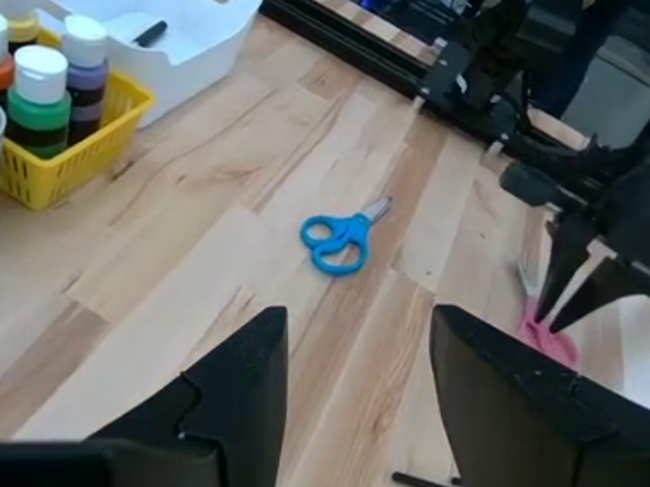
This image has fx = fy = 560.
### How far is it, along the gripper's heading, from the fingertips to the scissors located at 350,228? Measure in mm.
337 millimetres in the pointing direction.

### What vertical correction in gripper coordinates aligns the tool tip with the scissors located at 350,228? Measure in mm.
The up/down offset of the scissors located at 350,228 from the tool axis, in the gripper frame, is 95 millimetres down.

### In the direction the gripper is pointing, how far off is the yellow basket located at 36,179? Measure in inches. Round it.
9 inches.

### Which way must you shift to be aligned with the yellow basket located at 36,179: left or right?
Confirmed: left.

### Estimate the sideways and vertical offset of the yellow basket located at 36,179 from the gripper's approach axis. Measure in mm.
It's 178 millimetres left and 25 millimetres down in the gripper's frame.

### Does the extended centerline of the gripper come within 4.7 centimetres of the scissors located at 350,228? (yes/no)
no

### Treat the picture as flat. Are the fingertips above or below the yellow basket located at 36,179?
The fingertips appear below the yellow basket located at 36,179 in the picture.

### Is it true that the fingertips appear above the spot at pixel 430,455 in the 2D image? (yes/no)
Yes.

